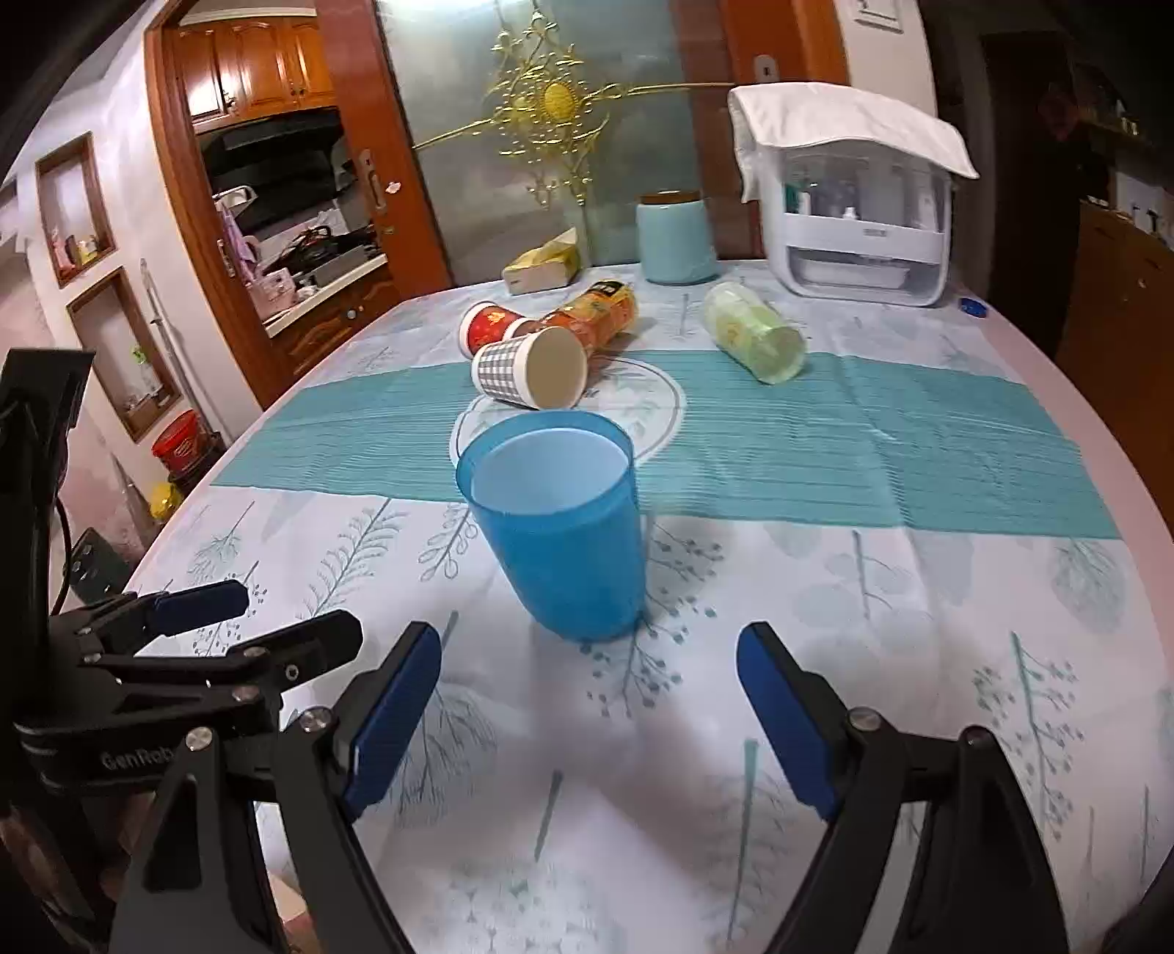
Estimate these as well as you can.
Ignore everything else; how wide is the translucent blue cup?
5.9cm
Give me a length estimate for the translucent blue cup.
10.5cm
